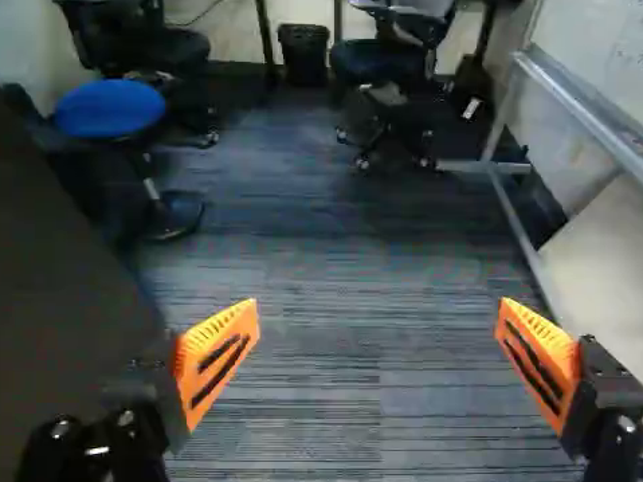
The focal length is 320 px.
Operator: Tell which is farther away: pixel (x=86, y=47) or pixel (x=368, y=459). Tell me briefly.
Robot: As for pixel (x=86, y=47) and pixel (x=368, y=459), the farther away is pixel (x=86, y=47).
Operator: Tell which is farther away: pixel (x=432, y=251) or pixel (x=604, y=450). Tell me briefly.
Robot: As for pixel (x=432, y=251) and pixel (x=604, y=450), the farther away is pixel (x=432, y=251).
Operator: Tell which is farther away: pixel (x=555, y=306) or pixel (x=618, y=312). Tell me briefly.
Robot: As for pixel (x=555, y=306) and pixel (x=618, y=312), the farther away is pixel (x=555, y=306).
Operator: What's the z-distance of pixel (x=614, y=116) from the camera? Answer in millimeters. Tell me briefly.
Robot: From the lens, pixel (x=614, y=116) is about 768 mm away.
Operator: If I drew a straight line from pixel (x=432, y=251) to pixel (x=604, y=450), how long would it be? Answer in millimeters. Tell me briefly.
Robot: In the real scene, pixel (x=432, y=251) and pixel (x=604, y=450) are separated by 1352 mm, point to point.
